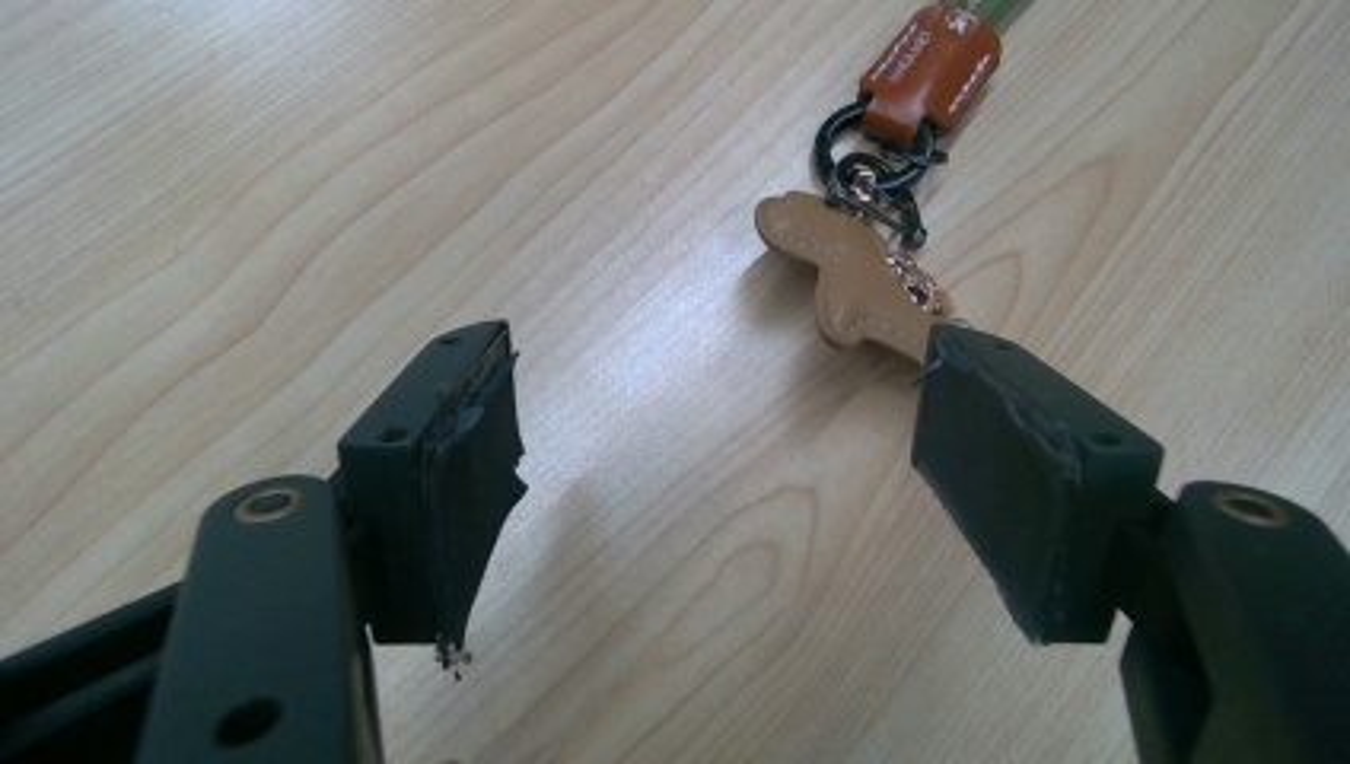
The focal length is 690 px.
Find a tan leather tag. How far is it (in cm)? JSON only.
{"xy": [845, 278], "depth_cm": 13.9}
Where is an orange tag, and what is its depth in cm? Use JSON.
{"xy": [931, 65], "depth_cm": 16.6}
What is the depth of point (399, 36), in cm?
18.1
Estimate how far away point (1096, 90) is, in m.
0.180
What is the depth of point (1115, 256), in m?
0.163
